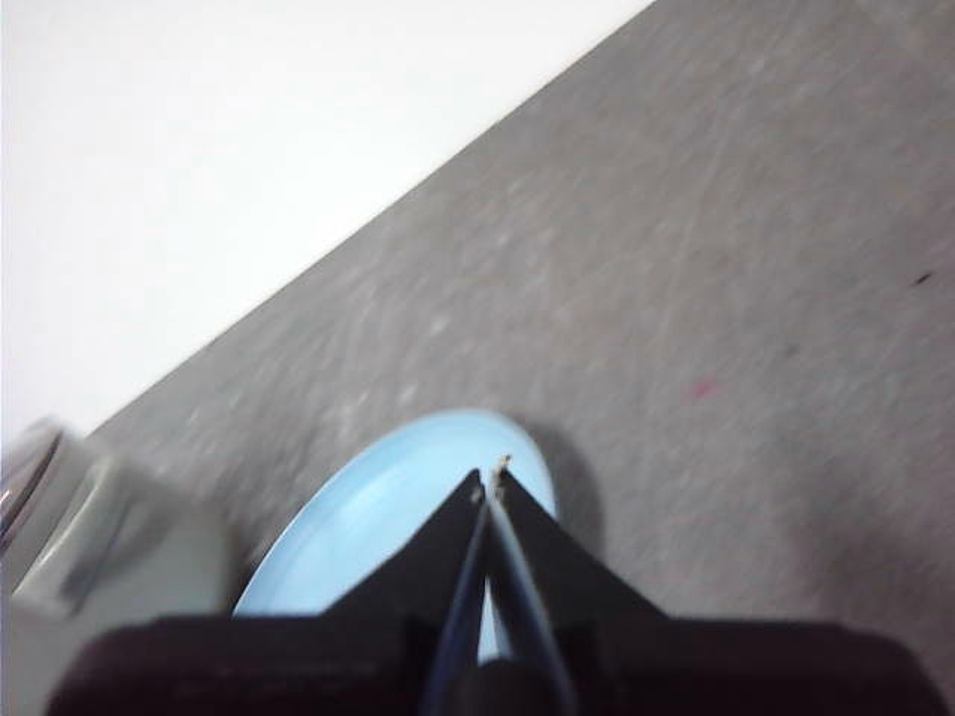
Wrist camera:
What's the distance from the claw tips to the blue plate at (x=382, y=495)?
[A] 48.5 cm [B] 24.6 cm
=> [B]
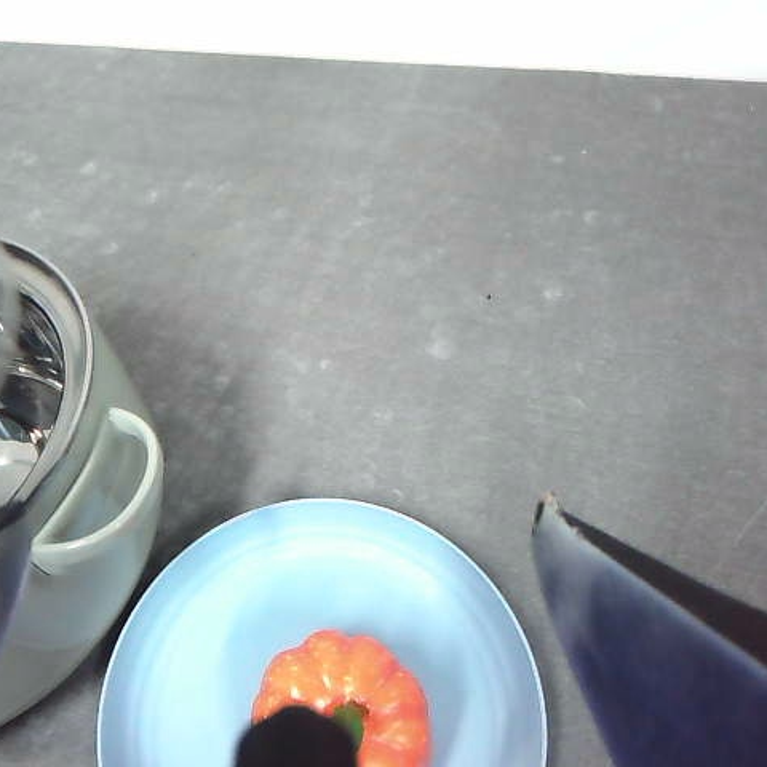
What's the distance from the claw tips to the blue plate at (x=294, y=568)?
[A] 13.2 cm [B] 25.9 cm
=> [B]
